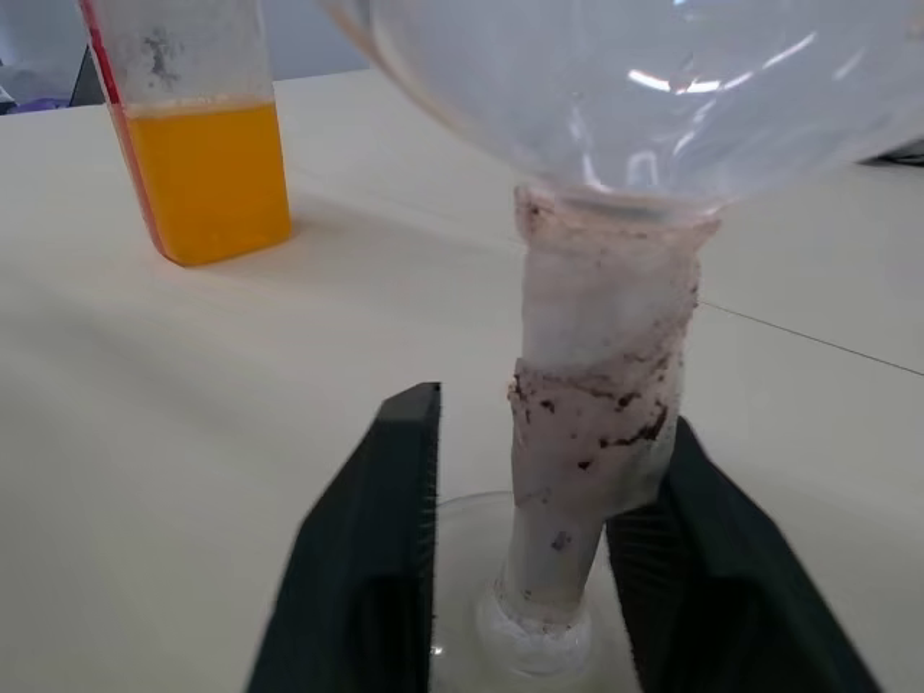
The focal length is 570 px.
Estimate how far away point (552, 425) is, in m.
0.064
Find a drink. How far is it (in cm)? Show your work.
Location: (210, 159)
Opposite edges: (200, 106), (218, 259)
Apparent size = √((218 − 200)² + (259 − 106)²) = 154 px
True size ≈ 6.2 cm
Distance = focal length × true size / apparent size = 570 × 6.2 / 154 = 22.9 cm
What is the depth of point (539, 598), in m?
0.080
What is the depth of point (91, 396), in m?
0.163
